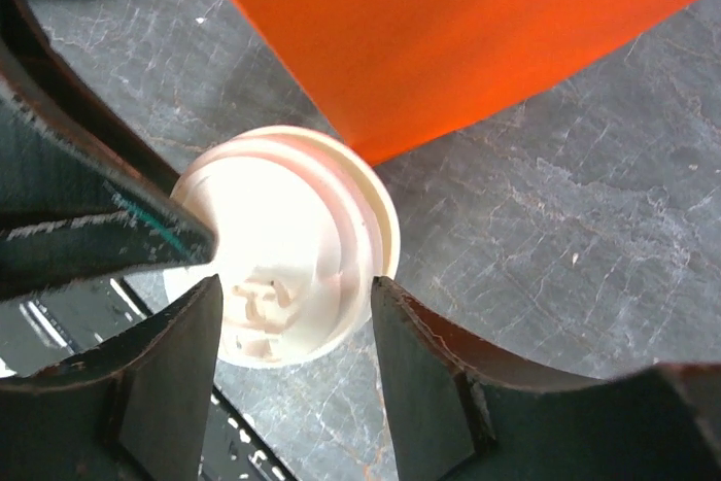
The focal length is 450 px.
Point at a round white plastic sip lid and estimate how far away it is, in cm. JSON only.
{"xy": [288, 198], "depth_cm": 15.2}
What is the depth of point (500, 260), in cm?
26.1
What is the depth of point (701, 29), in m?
0.231
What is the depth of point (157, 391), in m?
0.081
